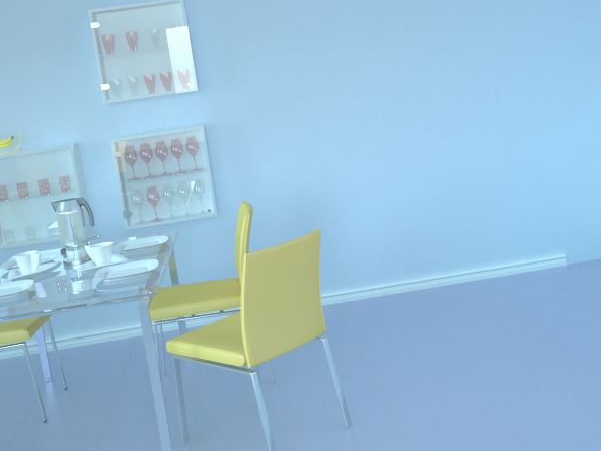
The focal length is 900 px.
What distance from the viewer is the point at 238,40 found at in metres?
4.45

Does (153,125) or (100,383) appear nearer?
(100,383)

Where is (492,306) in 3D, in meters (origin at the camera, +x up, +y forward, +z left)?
(-0.38, 4.24, -0.90)

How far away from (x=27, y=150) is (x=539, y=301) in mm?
2557

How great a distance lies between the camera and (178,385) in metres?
3.15

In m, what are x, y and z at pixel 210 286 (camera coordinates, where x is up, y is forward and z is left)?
(-0.26, 3.85, 0.38)

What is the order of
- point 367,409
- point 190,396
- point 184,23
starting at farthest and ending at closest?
point 184,23, point 190,396, point 367,409

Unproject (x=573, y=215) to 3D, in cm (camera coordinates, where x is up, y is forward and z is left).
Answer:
(5, 473, -144)

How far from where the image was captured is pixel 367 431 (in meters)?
3.08

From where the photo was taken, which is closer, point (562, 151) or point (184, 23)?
point (184, 23)

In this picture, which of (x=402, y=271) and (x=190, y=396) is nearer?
(x=190, y=396)

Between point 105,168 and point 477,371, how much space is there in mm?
2128

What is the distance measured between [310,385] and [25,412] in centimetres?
119

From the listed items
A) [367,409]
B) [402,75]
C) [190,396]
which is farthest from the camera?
[402,75]

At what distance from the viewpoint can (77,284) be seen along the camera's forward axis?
3.23 m

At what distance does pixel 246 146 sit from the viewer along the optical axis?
4544mm

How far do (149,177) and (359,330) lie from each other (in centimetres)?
125

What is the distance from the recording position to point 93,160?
177 inches

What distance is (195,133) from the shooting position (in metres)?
4.35

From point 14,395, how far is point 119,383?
0.47 metres

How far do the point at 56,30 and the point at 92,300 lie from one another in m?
1.94

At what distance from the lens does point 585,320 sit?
3843 mm

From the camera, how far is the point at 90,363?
4315 millimetres
